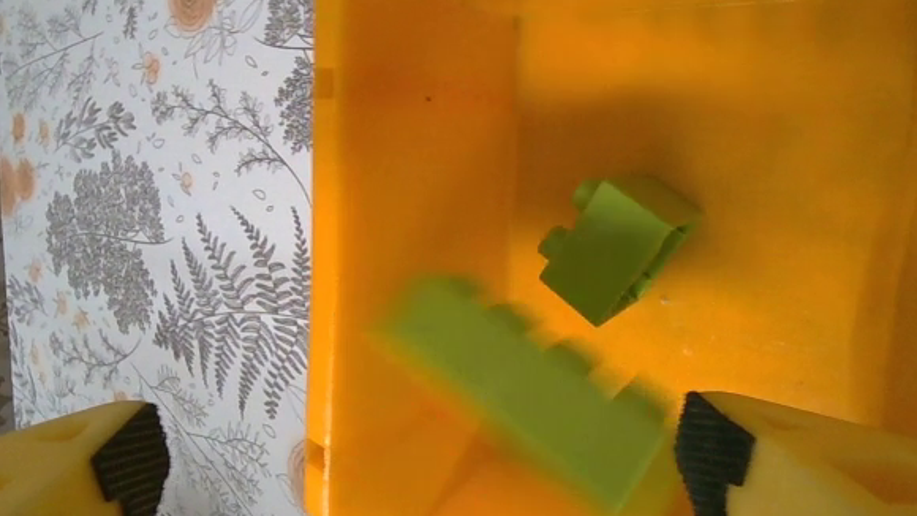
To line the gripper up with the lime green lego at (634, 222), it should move 49 mm to the right and 5 mm up.
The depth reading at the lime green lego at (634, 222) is 141 mm.
